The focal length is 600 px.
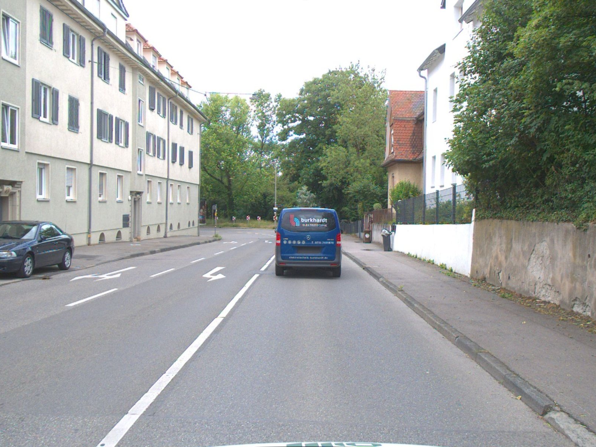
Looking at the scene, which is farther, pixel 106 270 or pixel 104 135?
pixel 104 135

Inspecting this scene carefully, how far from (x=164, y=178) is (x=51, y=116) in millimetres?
19387

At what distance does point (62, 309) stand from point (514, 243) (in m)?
9.27

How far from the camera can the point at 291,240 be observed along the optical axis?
15957 mm

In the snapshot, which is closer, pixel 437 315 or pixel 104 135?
pixel 437 315

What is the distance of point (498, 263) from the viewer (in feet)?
46.4

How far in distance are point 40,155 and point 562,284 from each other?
19.9 metres

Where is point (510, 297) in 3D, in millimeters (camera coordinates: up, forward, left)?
(-1403, 11877, -4216)

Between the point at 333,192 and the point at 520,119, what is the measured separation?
5110cm

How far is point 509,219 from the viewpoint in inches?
533

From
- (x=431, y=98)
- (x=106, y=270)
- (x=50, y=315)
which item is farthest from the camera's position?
(x=431, y=98)

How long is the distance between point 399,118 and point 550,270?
28.6 meters

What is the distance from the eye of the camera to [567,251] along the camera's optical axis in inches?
411

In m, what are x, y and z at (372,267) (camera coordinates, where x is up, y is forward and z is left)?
(-1.33, 19.15, -2.37)

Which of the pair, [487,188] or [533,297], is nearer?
[533,297]

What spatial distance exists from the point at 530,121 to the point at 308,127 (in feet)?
175

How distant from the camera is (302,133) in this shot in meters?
62.9

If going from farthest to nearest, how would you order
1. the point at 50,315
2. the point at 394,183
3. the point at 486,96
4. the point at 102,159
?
the point at 394,183
the point at 102,159
the point at 486,96
the point at 50,315

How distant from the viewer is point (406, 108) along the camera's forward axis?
3922 cm

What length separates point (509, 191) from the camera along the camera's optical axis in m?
13.9

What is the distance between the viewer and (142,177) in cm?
3731

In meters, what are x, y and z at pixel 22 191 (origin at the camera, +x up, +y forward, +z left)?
(1.12, 22.17, 10.11)

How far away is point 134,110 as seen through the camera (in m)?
35.7
